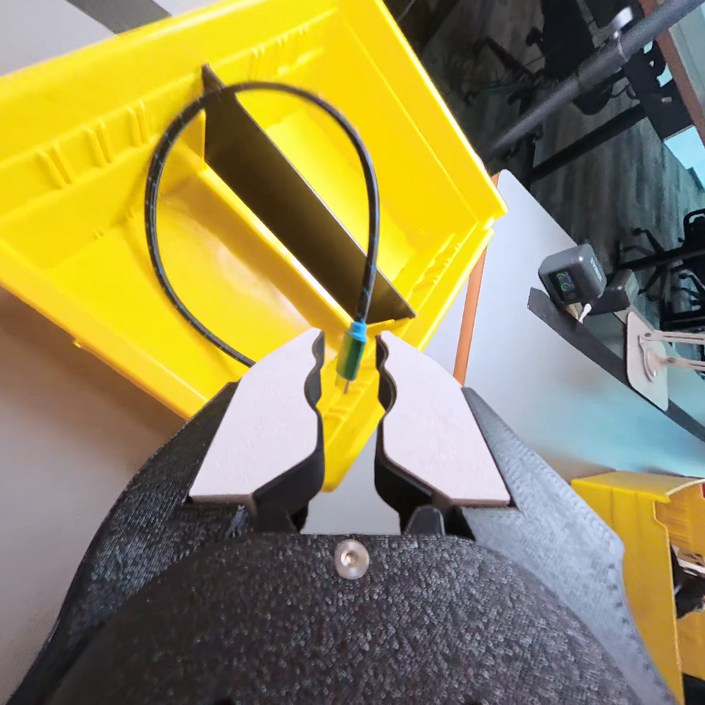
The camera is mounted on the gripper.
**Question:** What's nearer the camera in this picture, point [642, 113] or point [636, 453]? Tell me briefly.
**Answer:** Going with point [636, 453].

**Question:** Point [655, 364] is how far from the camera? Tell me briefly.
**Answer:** Maybe 25.9 in.

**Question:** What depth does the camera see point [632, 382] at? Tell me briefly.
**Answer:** 23.6 in.

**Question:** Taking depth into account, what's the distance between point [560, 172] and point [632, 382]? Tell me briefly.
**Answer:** Somewhere around 89.0 in.

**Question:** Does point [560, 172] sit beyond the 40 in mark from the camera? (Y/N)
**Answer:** Y

